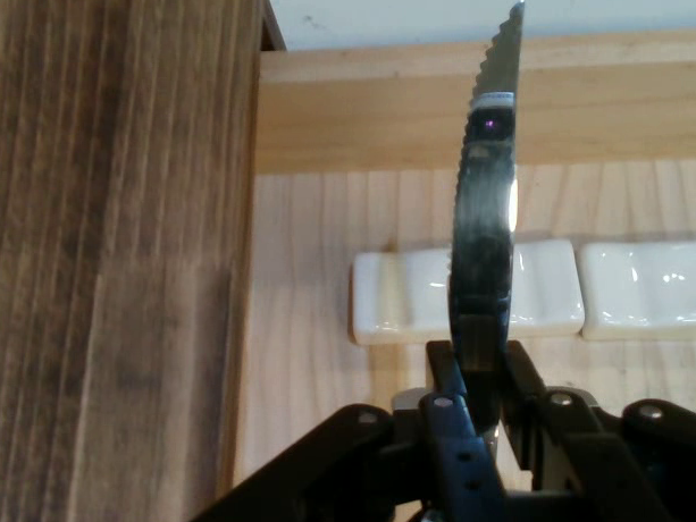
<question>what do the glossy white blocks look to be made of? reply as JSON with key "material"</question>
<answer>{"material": "glazed ceramic"}</answer>
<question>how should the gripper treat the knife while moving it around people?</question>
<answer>Move it slowly with a firm grip and keep the toothed edge and tip pointed away from anyone.</answer>
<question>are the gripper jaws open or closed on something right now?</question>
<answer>They're closed on the knife.</answer>
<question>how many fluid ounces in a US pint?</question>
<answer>16 US fluid ounces</answer>
<question>distance from camera to the surface at (143, 140)? A rough figure will do.</question>
<answer>The surface at (143, 140) sits about 258 millimeters away.</answer>
